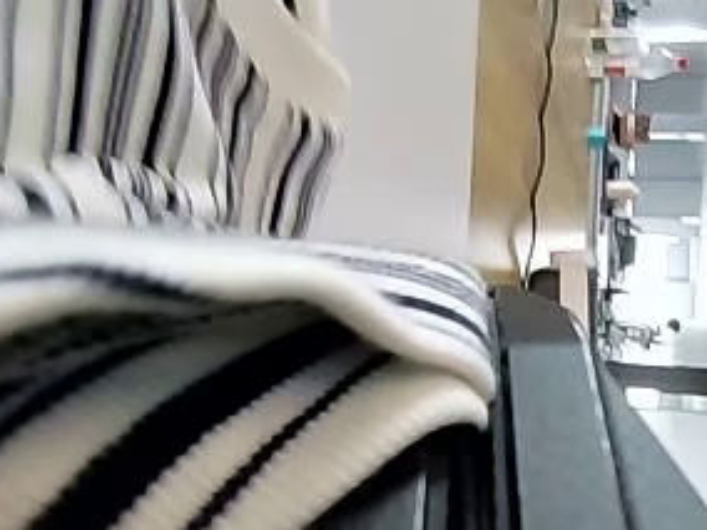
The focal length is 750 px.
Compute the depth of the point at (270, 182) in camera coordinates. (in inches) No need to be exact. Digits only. 7
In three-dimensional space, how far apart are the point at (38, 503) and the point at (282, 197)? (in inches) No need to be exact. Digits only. 5
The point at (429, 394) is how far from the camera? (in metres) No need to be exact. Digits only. 0.07
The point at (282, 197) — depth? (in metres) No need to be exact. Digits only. 0.19
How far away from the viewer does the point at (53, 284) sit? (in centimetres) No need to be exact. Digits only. 8
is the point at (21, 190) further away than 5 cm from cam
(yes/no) Yes.
